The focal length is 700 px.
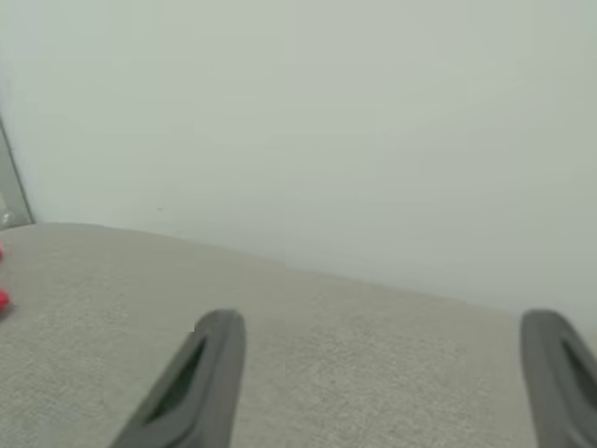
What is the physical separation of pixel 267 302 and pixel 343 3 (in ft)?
0.982

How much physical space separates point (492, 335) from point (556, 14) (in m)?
0.266

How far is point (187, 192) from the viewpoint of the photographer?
2.787 feet

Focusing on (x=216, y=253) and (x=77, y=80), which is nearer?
(x=216, y=253)

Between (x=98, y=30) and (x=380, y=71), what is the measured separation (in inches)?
14.52

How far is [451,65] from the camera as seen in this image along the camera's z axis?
598 millimetres

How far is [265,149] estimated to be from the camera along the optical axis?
29.58 inches

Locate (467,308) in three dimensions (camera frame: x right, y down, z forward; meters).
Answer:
(0.120, 0.060, 0.482)

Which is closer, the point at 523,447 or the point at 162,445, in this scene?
the point at 162,445

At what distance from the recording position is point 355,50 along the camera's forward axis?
0.649 metres

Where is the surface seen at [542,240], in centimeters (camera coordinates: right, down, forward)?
(21.7, 1.4, 59.9)

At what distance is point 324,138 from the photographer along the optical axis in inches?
27.73

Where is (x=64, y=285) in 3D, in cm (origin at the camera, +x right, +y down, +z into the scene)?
(-17.9, 4.8, 54.8)

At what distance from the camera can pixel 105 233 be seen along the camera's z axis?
2.200 feet

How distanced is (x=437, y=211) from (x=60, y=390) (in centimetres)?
38.2

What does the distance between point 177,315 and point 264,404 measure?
13.0cm

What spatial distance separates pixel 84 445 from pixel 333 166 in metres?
0.415

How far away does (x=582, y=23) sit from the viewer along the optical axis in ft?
1.718

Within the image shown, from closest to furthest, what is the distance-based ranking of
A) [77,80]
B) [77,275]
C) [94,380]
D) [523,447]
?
[523,447], [94,380], [77,275], [77,80]

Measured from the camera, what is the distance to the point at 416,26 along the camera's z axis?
1.984 ft

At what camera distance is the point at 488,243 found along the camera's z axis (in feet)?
2.078

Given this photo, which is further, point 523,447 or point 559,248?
point 559,248

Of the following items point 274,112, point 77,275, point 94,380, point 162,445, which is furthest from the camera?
point 274,112
